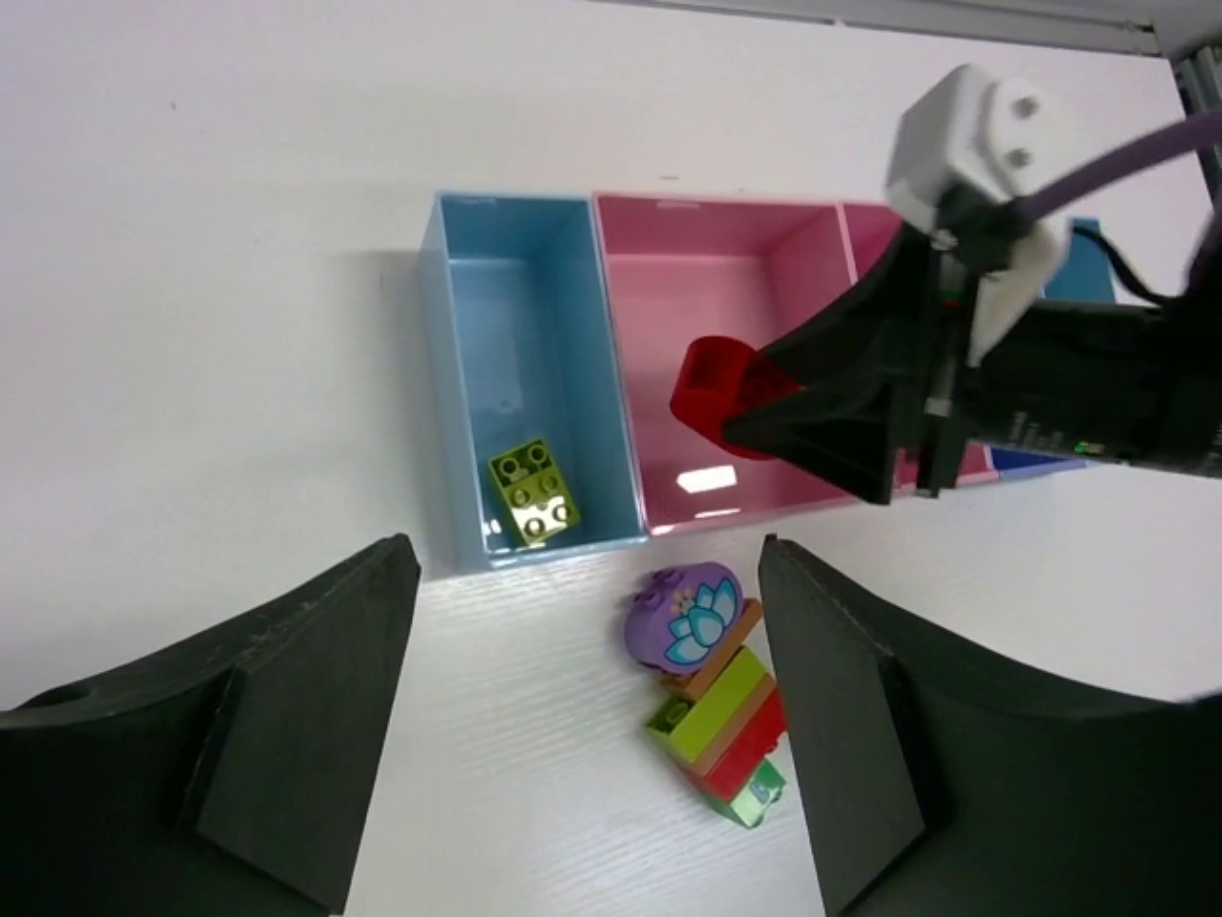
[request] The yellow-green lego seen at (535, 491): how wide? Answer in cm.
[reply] The yellow-green lego seen at (535, 491): about 3.2 cm.
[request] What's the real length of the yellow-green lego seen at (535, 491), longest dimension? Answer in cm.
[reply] About 4.9 cm, I think.
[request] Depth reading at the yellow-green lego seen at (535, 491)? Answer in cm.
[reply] The yellow-green lego seen at (535, 491) sits about 37.0 cm away.
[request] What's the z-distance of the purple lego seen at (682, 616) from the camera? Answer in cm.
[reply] It's 38.0 cm away.
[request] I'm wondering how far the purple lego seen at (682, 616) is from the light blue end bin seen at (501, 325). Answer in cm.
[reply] Just about 17.8 cm.
